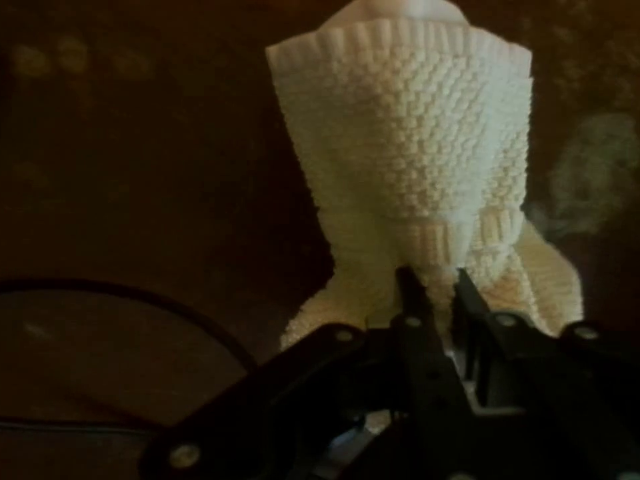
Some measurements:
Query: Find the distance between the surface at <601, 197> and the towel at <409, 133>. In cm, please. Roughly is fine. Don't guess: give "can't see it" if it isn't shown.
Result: 18 centimeters
